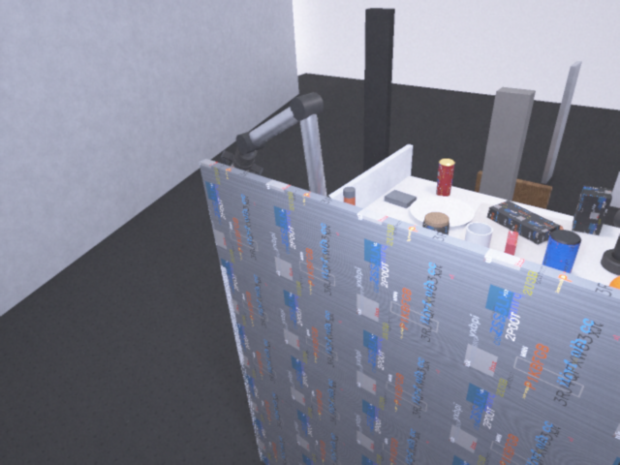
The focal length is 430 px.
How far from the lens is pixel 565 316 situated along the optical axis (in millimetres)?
560

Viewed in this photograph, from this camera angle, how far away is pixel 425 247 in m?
0.654

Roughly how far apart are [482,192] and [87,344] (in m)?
2.275

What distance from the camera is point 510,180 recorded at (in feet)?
7.857

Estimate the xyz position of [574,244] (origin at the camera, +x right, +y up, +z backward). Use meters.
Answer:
(0.685, -0.031, -1.115)

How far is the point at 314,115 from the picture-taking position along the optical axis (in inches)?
43.97

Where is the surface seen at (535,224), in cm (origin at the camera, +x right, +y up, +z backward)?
(69.4, 2.5, -132.8)

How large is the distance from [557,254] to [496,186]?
55.67 inches

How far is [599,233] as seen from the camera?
1.324m

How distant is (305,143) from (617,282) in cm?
85.0

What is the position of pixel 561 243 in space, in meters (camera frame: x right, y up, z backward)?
(0.656, -0.029, -1.125)

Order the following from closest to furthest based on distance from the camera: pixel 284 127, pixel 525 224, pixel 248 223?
pixel 248 223
pixel 284 127
pixel 525 224

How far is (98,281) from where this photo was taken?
252.0 centimetres

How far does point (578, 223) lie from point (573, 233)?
23.0cm

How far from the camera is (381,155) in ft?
7.944

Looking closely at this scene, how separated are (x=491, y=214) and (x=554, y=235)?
29.6cm

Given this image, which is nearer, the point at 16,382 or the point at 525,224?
the point at 525,224

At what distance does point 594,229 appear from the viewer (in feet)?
4.343

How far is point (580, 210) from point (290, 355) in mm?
983

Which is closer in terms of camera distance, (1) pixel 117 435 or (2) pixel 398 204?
(2) pixel 398 204

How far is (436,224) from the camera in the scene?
123.9cm

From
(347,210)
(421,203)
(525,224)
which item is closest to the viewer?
(347,210)

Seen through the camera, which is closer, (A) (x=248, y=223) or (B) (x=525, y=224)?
(A) (x=248, y=223)
